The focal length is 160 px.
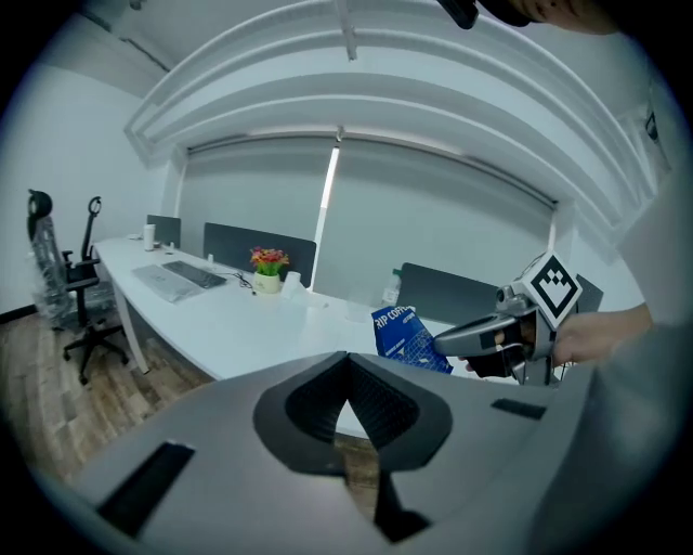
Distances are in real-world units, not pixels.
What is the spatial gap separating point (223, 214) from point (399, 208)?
140.5 centimetres

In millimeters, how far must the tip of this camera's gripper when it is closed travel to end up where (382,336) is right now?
70

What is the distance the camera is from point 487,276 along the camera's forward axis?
2.941ft

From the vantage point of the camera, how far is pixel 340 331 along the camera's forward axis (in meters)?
0.523

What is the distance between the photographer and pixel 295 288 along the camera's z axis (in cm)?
68.9

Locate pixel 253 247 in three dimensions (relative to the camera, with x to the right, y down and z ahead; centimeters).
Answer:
(-49.4, -14.3, 79.8)

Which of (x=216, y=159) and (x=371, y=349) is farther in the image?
(x=216, y=159)

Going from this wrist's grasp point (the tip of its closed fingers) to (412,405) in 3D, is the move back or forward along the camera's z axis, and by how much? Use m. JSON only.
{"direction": "back", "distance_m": 0.061}

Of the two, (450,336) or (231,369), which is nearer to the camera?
(450,336)

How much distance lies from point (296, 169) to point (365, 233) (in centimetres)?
67.5

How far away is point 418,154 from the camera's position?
86.1 centimetres

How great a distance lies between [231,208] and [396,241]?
1331 mm

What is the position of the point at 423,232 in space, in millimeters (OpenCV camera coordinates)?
(477, -259, 939)

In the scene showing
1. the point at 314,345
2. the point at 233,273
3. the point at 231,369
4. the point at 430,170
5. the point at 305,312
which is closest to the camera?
the point at 231,369

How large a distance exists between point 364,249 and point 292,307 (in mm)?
595

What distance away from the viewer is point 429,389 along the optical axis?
0.055m

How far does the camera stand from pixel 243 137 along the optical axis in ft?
3.280

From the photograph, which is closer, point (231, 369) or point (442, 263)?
point (231, 369)

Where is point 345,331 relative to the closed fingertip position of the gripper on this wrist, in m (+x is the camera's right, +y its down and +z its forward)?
(-0.010, 0.137, 0.420)

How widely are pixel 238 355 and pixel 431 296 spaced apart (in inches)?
29.95

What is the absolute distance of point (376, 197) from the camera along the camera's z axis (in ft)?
3.140

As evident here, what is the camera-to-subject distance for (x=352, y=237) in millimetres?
1024

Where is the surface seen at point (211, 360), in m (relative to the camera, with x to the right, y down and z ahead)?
(-0.288, 0.184, 0.266)

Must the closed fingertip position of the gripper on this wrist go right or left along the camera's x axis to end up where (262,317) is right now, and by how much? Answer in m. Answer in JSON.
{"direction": "left", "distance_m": 0.283}

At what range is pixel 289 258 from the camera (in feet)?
2.543

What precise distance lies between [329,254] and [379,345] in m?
0.933

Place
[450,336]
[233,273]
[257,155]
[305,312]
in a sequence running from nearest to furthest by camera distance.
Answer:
[450,336] → [305,312] → [233,273] → [257,155]
